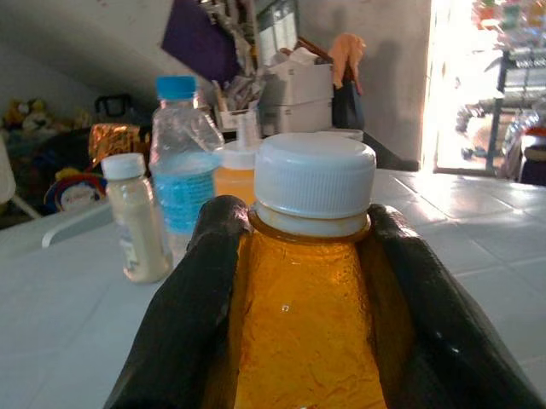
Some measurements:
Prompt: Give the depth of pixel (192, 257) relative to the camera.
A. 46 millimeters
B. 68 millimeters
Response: B

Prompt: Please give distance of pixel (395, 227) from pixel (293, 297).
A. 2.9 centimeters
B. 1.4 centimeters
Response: A

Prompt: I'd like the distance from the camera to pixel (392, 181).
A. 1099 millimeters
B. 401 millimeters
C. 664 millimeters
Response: C

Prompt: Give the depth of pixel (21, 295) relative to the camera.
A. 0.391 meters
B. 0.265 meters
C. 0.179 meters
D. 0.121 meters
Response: A

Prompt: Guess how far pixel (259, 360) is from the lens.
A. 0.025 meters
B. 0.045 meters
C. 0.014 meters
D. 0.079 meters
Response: D

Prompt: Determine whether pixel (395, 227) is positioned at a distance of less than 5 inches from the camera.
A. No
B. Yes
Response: B

